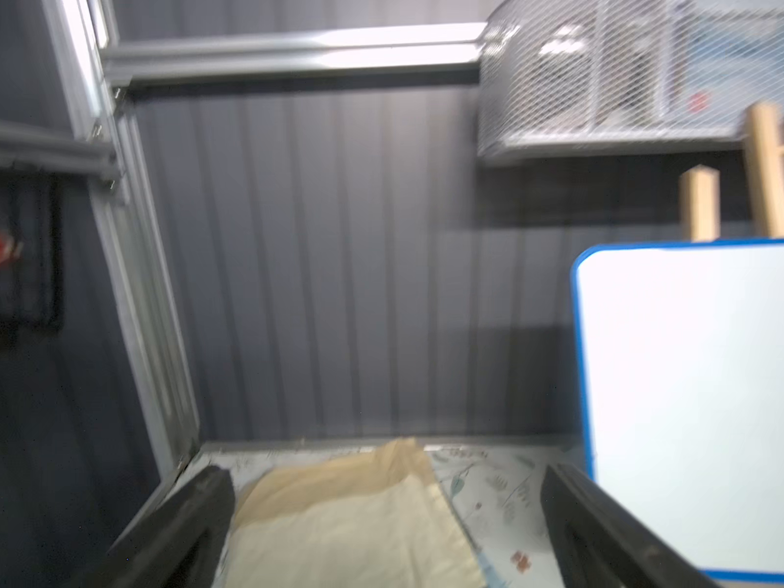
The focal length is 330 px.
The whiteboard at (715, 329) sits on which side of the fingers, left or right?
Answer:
right
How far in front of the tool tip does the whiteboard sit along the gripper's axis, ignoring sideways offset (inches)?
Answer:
5.3 in
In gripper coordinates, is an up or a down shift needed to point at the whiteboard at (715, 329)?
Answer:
down
